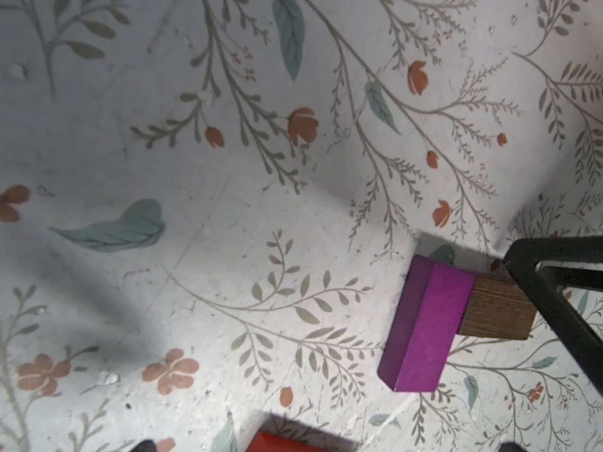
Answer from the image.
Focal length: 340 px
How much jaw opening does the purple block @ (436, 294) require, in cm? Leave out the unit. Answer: 3.0
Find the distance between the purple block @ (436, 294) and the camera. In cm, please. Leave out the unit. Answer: 15.0
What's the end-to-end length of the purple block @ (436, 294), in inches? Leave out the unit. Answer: 2.3
